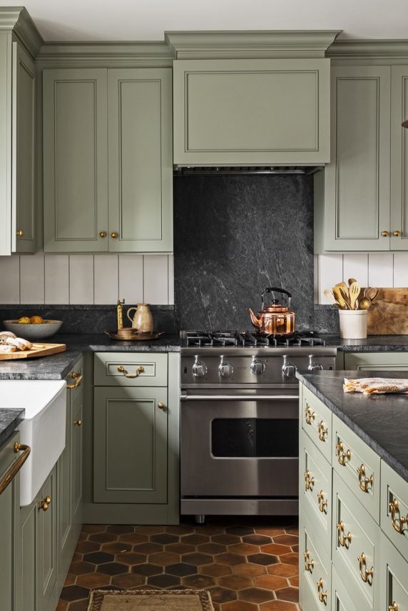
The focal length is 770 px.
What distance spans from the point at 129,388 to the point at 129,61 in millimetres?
1761

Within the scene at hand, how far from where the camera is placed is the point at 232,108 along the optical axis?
161 inches

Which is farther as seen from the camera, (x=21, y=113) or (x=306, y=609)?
(x=21, y=113)

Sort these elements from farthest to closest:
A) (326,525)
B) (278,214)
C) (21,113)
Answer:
(278,214)
(21,113)
(326,525)

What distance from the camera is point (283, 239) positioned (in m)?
4.61

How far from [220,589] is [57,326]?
1747 mm

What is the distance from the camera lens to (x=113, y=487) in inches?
157

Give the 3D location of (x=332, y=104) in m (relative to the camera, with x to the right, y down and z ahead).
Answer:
(0.69, -1.09, 4.27)

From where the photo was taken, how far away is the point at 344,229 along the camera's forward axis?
4.30m

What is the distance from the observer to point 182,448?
3.94 metres

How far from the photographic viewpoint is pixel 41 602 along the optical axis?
8.38ft

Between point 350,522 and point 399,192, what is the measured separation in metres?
2.57

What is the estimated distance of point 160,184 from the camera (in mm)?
4225

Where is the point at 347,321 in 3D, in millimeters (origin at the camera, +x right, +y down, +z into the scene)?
(798, 93, 4336)

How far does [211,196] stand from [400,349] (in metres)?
1.43

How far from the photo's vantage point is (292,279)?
461 centimetres

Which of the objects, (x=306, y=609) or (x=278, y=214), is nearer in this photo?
(x=306, y=609)

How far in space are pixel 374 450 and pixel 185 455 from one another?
85.4 inches

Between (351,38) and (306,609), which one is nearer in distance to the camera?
(306,609)

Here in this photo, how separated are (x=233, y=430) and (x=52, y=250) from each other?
54.4 inches

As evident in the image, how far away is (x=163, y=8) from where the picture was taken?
3684mm

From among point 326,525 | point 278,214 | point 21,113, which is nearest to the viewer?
point 326,525

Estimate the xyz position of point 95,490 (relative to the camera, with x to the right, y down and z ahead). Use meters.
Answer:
(-0.57, 0.96, 3.97)
